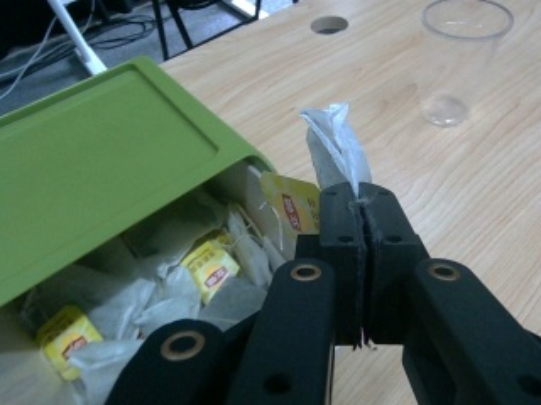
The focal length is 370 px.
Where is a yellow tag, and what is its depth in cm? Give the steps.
Position in the image: (66, 333)
Edges: (49, 361), (91, 324)
Span in pixels = sqrt((91 - 49)**2 + (361 - 324)**2) = 56 px
Real span ~ 2.8 cm
Depth = focal length * real span / span in pixels = 370 * 2.8 / 56 = 18.5 cm
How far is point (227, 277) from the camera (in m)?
0.21
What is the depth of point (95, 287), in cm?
19.3
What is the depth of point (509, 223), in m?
0.28
